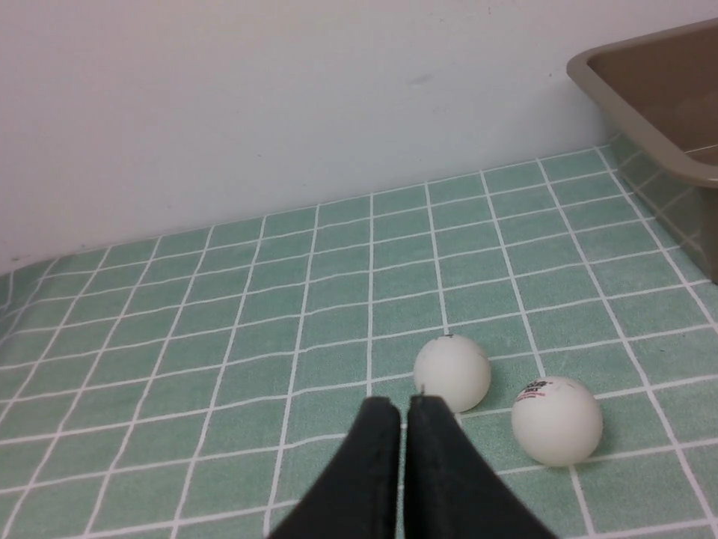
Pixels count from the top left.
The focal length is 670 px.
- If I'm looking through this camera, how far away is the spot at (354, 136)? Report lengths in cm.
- around 53 cm
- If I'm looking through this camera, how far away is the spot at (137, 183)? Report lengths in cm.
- around 55 cm
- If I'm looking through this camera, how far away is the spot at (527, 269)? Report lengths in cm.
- around 43 cm
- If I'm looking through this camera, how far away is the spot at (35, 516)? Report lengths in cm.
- around 34 cm
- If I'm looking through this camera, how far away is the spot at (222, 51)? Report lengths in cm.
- around 49 cm
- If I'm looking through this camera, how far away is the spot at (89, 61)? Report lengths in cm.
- around 50 cm
